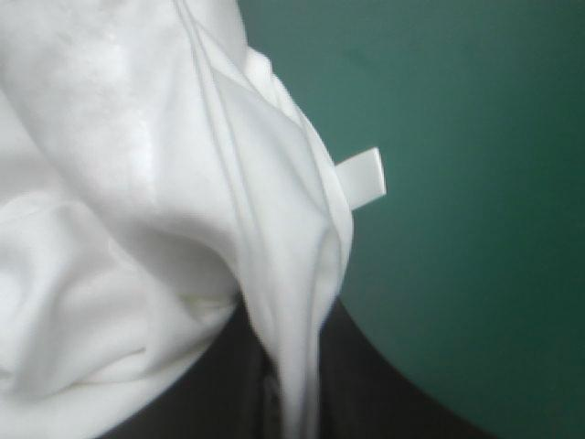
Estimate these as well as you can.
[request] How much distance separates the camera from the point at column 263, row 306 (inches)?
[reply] It's roughly 3.9 in from the lens.
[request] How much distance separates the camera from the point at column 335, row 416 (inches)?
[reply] It's roughly 2.5 in from the lens.
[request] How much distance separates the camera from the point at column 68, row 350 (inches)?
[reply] It's roughly 5.0 in from the lens.
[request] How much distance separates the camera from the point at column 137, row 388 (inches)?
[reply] It's roughly 5.0 in from the lens.
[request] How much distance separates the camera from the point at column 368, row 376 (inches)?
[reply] It's roughly 3.0 in from the lens.
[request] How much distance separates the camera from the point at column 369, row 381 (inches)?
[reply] It's roughly 2.9 in from the lens.
